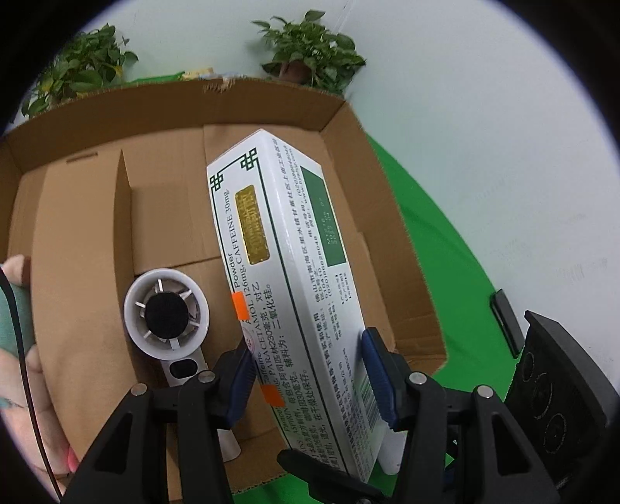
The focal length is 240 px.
Query: Need depth of the green desk located at x=457, y=271 from the camera. (Use "can't see it" if it's out of view.)
Result: 452 millimeters
Query: Locate a cardboard box and estimate the distance from the camera (mm). (Use "can't see it" if it's out of view.)
Result: x=380, y=217, 269 millimeters
Query: Point to a white medicine box, then give the depth in mm. (Use "can't see it" if it's out of view.)
Result: x=287, y=279, 86 millimeters
Query: Straight-line distance, the spot at pixel x=399, y=455 to the handheld fan located at x=167, y=310? (Use "can't see it" if it's out of view.)
Result: 263 millimeters
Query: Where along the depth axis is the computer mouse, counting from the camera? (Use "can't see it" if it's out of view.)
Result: can't see it
